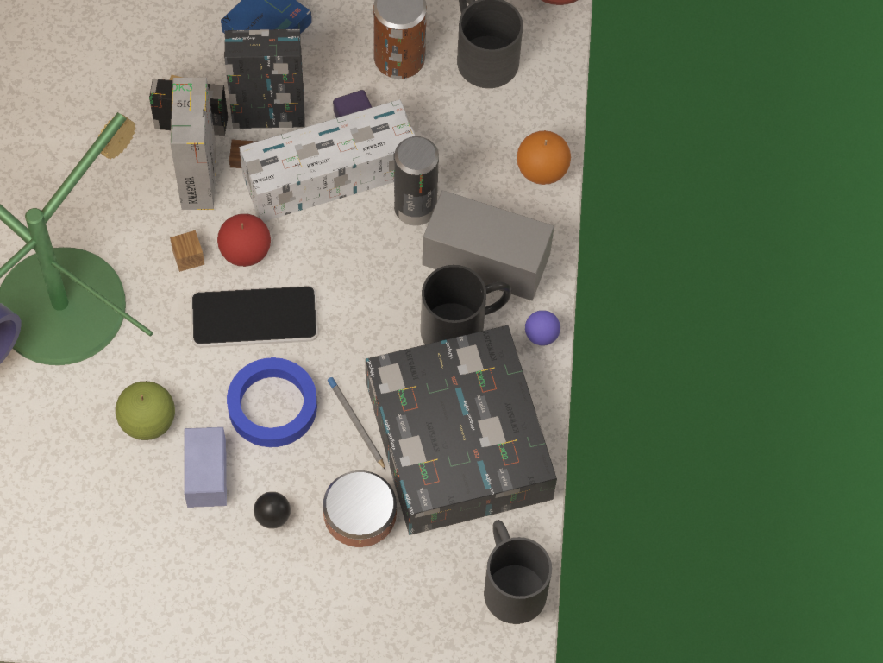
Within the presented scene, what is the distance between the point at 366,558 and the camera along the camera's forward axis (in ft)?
8.271

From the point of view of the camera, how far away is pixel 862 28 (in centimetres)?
387.8

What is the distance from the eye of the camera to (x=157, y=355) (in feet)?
8.621

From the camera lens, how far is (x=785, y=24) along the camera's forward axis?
3.878m

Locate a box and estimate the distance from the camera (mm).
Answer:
(265, 78), 2664 mm

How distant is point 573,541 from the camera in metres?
3.442

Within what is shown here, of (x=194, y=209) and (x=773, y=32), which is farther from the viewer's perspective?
(x=773, y=32)

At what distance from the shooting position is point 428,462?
2.504 meters

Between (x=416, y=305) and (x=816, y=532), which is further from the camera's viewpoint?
(x=816, y=532)

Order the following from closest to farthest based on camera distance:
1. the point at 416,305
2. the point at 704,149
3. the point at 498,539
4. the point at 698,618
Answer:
1. the point at 498,539
2. the point at 416,305
3. the point at 698,618
4. the point at 704,149

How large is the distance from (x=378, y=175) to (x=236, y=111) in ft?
0.644

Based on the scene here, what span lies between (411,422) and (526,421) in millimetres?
133

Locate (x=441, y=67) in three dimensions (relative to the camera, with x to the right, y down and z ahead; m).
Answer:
(0.001, -0.339, 2.816)

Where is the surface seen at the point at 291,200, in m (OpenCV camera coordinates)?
(-0.185, -0.161, 2.688)

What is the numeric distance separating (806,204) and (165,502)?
5.125 ft

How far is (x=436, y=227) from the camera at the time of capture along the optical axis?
262.8 cm

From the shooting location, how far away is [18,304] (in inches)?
103.85

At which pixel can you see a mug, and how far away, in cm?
(489, 42), 282.9 cm

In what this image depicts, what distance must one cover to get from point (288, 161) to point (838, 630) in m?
1.270
